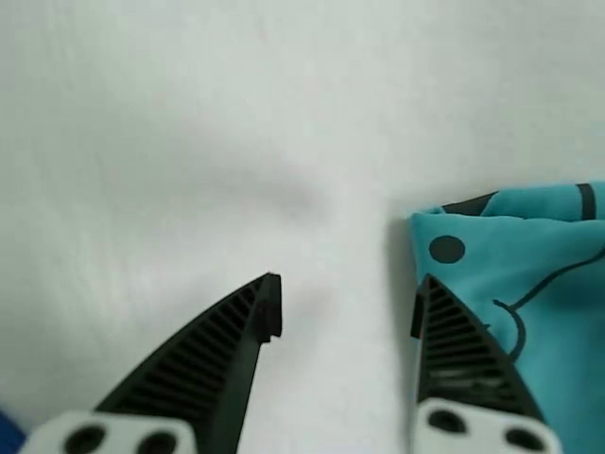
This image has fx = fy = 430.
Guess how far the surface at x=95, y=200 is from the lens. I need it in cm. 16.1 cm from the camera.
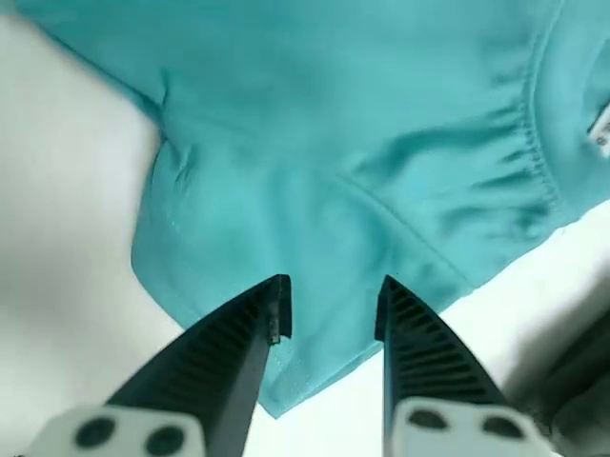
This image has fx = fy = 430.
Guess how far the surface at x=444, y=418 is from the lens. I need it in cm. 7.4 cm from the camera.
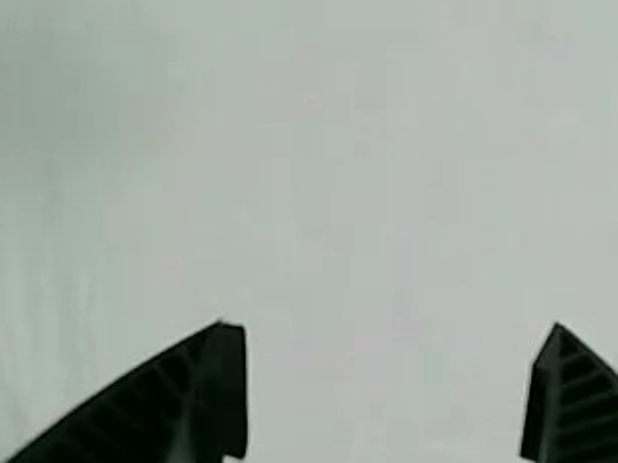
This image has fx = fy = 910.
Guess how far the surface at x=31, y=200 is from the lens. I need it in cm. 23.6 cm from the camera.
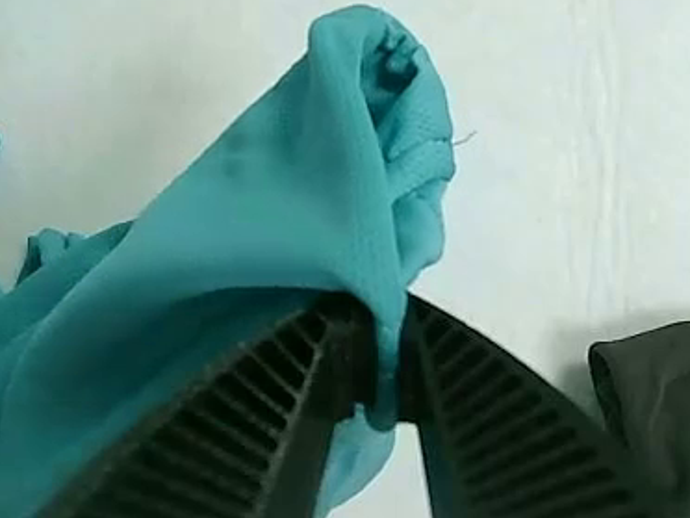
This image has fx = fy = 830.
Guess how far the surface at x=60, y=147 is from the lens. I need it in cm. 31.7 cm from the camera.
